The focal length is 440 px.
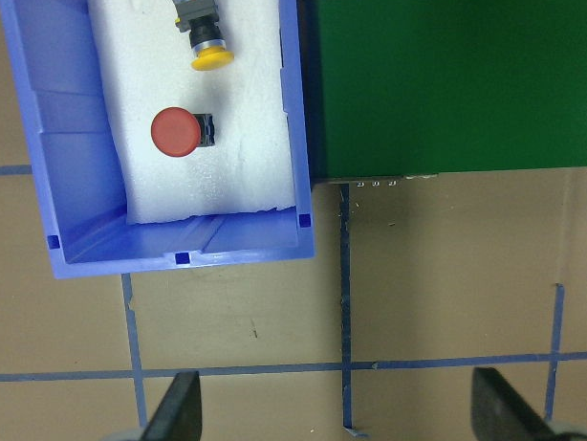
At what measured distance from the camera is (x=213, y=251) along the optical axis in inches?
13.42

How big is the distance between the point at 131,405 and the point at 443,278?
15.26 inches

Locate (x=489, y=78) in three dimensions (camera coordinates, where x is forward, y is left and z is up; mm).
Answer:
(376, -167, 121)

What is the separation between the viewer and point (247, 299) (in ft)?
1.619

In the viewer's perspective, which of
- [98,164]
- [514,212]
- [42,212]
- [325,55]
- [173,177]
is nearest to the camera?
[42,212]

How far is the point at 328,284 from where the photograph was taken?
0.489 meters

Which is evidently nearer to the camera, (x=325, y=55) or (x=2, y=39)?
(x=325, y=55)

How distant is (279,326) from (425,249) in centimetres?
18.3

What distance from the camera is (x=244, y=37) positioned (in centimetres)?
40.7

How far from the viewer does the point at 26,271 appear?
0.487 m

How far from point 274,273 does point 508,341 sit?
0.278 m

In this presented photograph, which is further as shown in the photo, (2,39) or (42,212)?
(2,39)

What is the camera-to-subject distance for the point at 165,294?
492mm

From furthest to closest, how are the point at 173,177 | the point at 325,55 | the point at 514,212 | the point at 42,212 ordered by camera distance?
1. the point at 514,212
2. the point at 173,177
3. the point at 325,55
4. the point at 42,212

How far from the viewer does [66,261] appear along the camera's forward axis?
0.339m

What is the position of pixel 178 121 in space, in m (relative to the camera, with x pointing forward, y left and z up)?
(0.345, 0.089, 0.076)

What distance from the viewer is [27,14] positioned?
31.7 centimetres

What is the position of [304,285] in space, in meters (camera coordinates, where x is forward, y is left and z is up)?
(0.490, -0.012, -0.072)

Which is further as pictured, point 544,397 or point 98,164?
point 544,397

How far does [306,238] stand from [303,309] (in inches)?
7.17

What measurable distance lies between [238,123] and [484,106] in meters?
0.220

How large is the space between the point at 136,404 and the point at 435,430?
0.356m

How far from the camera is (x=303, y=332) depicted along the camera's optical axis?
0.501 metres
